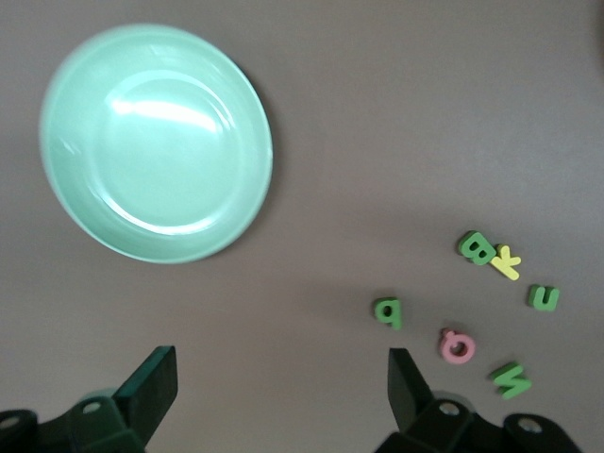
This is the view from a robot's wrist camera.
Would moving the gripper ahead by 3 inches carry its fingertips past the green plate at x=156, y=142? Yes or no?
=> No
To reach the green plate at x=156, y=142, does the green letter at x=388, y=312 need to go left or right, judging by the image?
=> Left
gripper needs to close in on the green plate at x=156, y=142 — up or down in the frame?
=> Up
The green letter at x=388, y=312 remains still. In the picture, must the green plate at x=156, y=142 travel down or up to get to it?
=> Down
